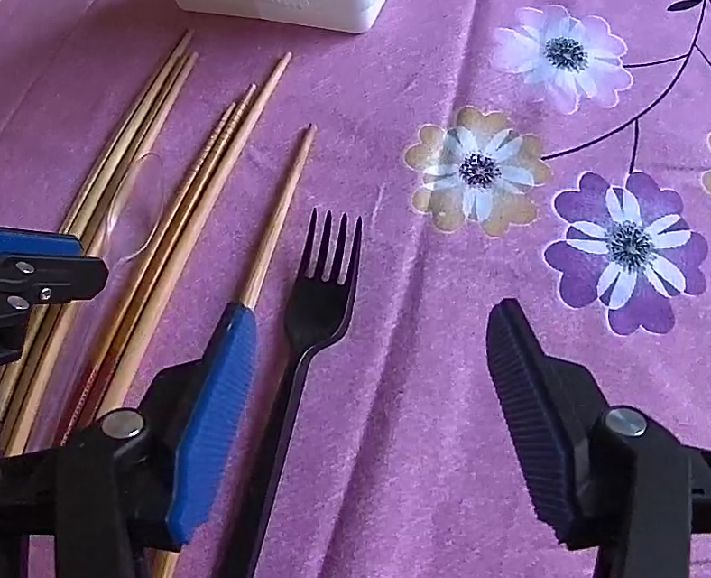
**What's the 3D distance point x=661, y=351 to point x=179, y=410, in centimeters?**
approx 18.1cm

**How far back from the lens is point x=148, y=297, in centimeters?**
About 23.2cm from the camera.

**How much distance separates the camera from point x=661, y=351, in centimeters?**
Close to 19.3cm.

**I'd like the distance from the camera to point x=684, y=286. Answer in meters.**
Around 0.200m.

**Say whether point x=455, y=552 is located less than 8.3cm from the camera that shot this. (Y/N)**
N

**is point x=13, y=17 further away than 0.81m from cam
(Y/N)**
N

